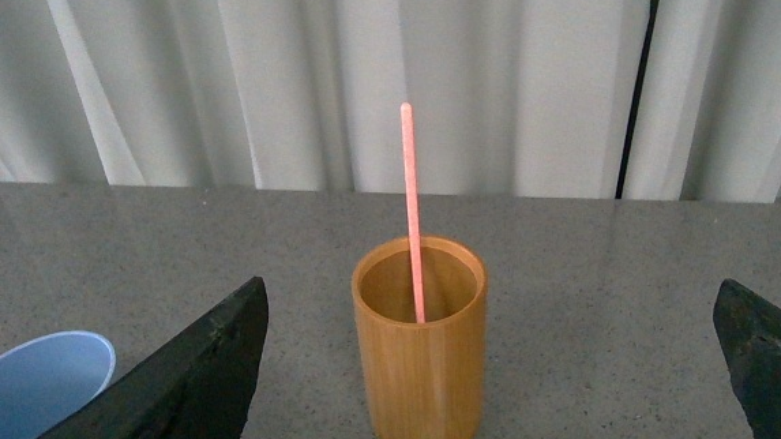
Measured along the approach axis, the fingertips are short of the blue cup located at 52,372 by 0.14 meters.
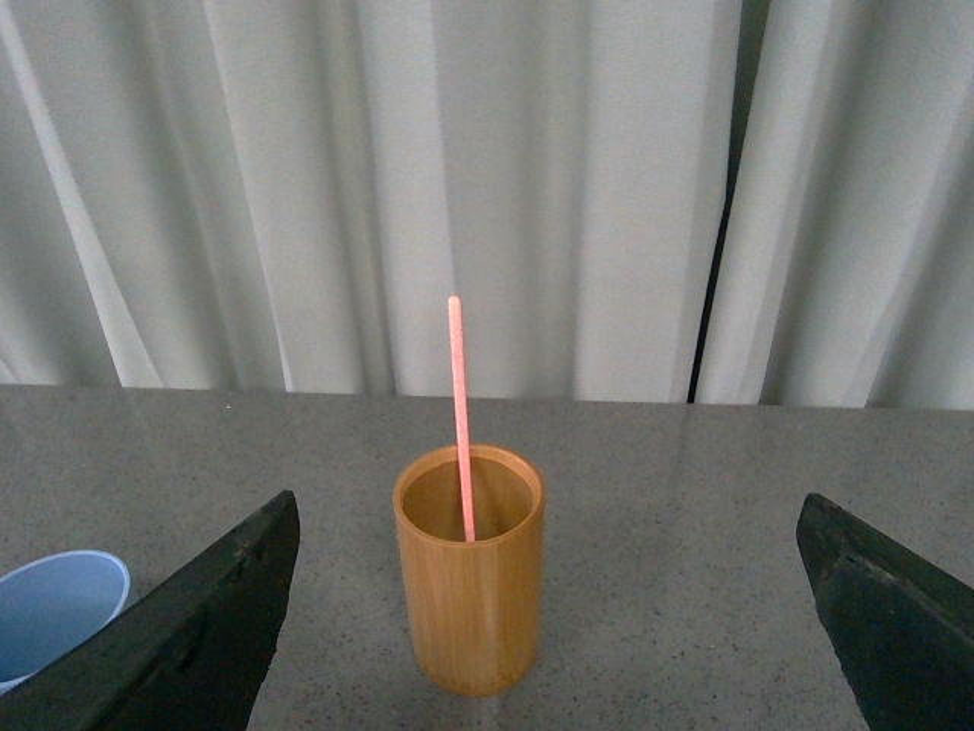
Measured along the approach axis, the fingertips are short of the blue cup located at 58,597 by 0.15 meters.
